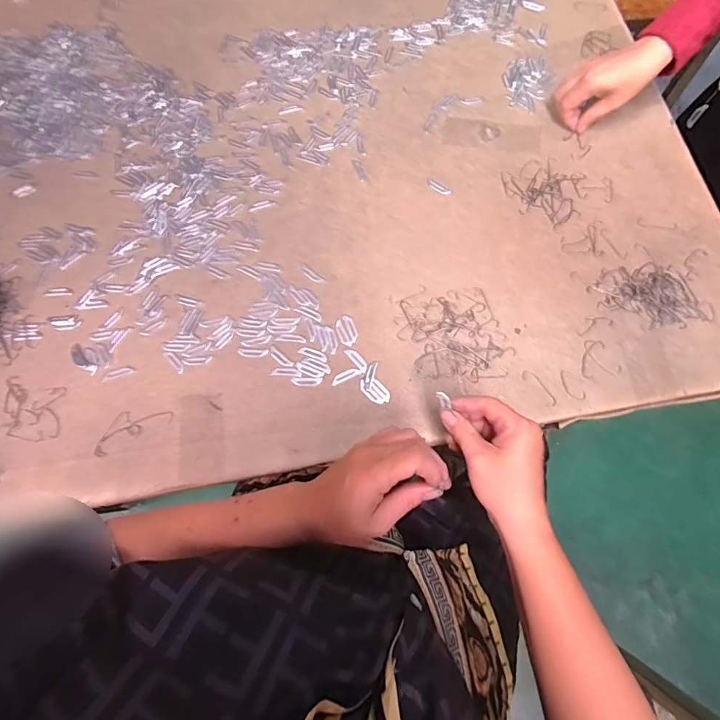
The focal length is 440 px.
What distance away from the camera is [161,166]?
58.5 cm

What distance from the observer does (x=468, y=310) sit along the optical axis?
1.681 feet

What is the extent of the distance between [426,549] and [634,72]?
59.8cm

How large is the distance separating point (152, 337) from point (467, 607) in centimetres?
46.3

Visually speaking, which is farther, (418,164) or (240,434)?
(418,164)

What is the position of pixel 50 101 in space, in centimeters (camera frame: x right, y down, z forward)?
(-45.5, -38.4, 62.6)

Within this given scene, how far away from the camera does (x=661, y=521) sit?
119.2 cm

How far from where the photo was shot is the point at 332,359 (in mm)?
506

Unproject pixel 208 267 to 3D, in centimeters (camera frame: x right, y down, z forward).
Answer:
(-18.8, -11.8, 54.3)

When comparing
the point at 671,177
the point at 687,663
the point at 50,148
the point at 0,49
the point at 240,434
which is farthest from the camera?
the point at 687,663

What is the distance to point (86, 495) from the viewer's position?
1.541 ft

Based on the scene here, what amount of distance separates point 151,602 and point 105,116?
0.648 meters

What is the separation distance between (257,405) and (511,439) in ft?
0.902

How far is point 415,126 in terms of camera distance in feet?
1.920

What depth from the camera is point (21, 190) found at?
0.583m

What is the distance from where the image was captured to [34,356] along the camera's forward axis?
526 mm

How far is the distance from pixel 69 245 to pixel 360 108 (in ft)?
1.414

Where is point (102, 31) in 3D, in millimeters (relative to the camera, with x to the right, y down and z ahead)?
(-415, -532, 674)

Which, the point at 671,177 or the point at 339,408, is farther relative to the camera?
the point at 671,177

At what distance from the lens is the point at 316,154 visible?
58.3 cm

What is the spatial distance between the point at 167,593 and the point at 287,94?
0.623 metres

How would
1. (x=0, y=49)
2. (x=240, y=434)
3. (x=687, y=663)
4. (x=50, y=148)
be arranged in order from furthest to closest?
(x=687, y=663), (x=0, y=49), (x=50, y=148), (x=240, y=434)
